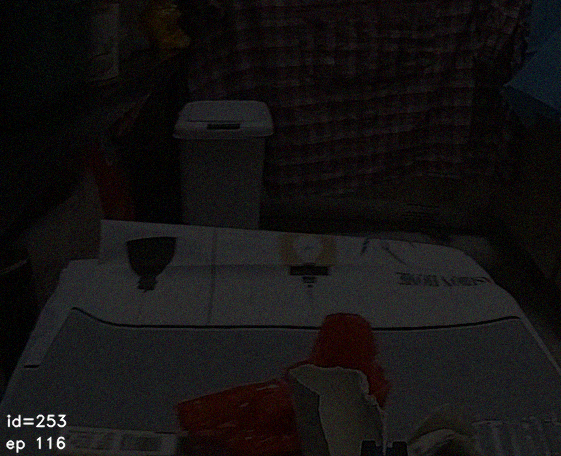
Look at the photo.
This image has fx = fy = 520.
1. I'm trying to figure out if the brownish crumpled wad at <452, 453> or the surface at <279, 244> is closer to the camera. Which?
brownish crumpled wad at <452, 453>
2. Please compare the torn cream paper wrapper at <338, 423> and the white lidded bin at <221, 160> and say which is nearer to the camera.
torn cream paper wrapper
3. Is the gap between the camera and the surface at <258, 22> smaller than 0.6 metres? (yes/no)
No
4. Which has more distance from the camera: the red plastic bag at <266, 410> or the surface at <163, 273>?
surface at <163, 273>
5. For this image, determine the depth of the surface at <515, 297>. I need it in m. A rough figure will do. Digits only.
1.12
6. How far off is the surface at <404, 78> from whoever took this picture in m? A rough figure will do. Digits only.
1.18
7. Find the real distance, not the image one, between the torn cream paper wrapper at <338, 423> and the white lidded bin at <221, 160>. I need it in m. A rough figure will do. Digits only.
0.93
